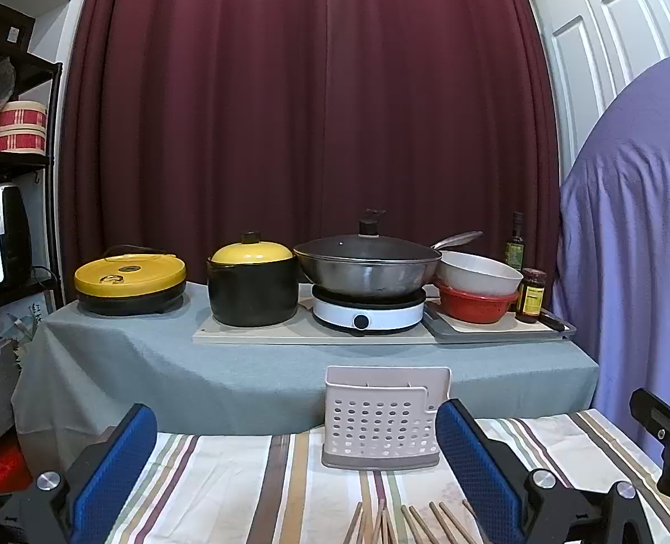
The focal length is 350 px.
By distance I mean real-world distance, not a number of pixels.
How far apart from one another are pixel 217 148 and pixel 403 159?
0.605 metres

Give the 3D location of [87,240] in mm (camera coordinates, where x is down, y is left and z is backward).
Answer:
(-134, 852, -966)

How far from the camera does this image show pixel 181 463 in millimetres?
426

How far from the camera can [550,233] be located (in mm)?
948

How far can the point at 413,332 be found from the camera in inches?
28.50

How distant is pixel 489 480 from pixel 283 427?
23.16 inches

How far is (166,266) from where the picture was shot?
79.1cm

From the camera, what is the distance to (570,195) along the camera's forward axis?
0.899 metres

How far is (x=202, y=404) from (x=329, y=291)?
0.342 metres

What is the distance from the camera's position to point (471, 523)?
1.085ft

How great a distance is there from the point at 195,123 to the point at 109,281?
0.631 metres

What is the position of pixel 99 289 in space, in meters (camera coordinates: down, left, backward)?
(0.025, 0.508, -0.618)

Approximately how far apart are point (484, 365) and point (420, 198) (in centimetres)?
62.7

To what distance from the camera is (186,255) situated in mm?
1064

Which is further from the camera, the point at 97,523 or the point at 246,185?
the point at 246,185

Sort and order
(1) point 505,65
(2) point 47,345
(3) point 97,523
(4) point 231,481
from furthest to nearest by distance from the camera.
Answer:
(1) point 505,65, (2) point 47,345, (4) point 231,481, (3) point 97,523

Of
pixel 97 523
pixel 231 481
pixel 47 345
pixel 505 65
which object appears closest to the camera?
pixel 97 523

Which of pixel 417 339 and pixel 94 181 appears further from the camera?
pixel 94 181

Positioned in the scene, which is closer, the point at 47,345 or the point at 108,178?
the point at 47,345

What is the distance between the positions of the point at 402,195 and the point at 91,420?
1.085 metres

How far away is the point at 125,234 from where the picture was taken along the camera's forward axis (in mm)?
1031

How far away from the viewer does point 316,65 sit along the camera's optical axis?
37.85 inches

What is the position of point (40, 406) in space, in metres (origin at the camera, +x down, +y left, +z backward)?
(0.304, 0.698, -0.545)
